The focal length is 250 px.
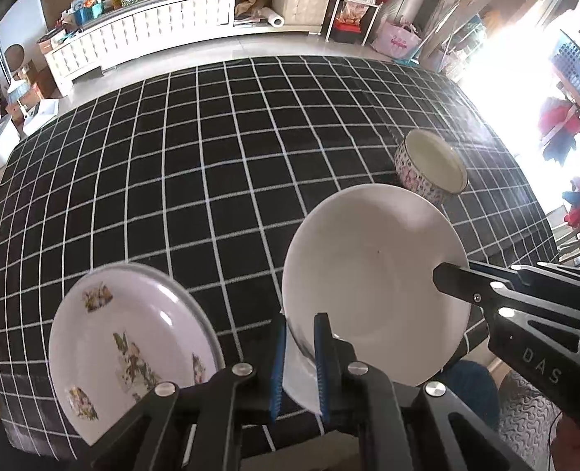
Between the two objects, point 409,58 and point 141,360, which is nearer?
point 141,360

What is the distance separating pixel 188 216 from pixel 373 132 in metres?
0.289

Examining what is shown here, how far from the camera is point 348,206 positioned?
13.4cm

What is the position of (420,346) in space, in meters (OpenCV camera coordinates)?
(0.079, 0.067, 0.129)

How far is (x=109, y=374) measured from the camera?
0.538ft

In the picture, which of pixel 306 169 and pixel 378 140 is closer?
pixel 306 169

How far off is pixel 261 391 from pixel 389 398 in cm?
3.9

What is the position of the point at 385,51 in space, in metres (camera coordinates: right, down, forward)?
(0.642, -1.298, 1.324)

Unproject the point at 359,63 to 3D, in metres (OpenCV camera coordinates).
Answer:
(0.147, -0.383, 0.447)

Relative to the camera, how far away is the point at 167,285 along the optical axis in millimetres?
183

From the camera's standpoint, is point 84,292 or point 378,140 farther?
point 378,140

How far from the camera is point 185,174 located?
0.280 m

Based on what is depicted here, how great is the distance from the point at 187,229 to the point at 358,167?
0.737 ft

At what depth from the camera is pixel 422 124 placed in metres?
0.389

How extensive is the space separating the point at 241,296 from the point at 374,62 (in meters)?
0.573

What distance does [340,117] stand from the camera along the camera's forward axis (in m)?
0.355

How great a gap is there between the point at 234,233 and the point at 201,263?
4.6cm

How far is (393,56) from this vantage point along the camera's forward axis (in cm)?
133.1

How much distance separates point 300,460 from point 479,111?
822 millimetres

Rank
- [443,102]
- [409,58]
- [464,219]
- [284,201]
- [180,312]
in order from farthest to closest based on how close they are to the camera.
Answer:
[409,58], [443,102], [464,219], [284,201], [180,312]

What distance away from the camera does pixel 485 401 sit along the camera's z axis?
160 millimetres

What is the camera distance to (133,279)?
0.183m

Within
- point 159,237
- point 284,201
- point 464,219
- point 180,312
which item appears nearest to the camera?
point 180,312
